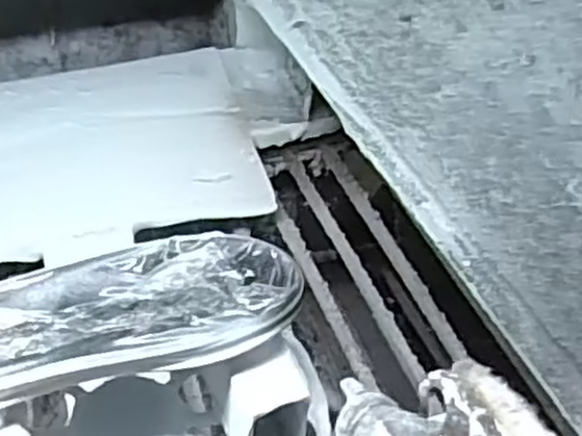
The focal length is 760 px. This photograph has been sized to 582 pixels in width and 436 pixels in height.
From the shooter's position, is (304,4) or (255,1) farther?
(255,1)

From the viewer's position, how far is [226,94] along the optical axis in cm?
129.1

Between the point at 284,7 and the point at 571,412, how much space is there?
2.610 ft

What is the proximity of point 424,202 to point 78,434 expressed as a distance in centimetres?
51.4

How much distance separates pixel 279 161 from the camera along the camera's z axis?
1273 millimetres

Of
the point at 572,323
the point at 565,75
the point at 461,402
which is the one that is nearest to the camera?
the point at 461,402

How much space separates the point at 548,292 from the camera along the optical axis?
2.329 ft

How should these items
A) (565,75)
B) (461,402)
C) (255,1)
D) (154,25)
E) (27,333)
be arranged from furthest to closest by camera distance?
(154,25) → (255,1) → (565,75) → (27,333) → (461,402)

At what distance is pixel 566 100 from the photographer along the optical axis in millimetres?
629

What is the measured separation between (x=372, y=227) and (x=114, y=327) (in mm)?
737

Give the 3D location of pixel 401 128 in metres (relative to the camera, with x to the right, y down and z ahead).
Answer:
(0.133, -0.108, 0.923)

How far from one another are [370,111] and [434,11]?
220mm

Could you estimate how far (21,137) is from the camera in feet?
3.834

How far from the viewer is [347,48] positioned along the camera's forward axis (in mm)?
1024

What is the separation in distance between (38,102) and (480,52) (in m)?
0.808

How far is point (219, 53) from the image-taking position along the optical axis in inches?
55.17

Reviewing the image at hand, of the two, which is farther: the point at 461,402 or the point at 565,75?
the point at 565,75

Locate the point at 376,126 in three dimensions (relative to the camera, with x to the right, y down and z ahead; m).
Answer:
(0.110, -0.118, 0.986)

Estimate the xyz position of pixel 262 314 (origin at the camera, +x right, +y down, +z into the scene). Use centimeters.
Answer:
(-1.6, 5.6, 43.7)

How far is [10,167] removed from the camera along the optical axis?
1114 millimetres

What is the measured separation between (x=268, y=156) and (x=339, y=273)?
269 mm

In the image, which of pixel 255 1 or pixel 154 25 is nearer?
pixel 255 1

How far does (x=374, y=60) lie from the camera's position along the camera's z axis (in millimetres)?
955
